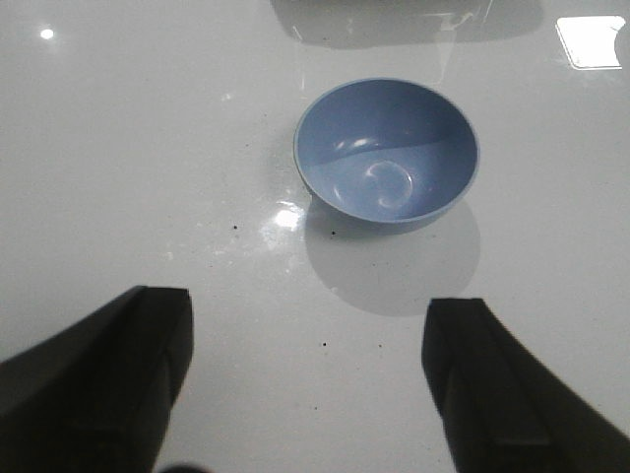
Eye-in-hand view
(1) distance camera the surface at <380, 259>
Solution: Approximately 367 millimetres
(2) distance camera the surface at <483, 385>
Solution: Approximately 82 millimetres
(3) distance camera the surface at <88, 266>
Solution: Approximately 370 millimetres
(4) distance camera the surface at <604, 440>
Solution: Approximately 70 millimetres
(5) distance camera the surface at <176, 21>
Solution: Approximately 516 millimetres
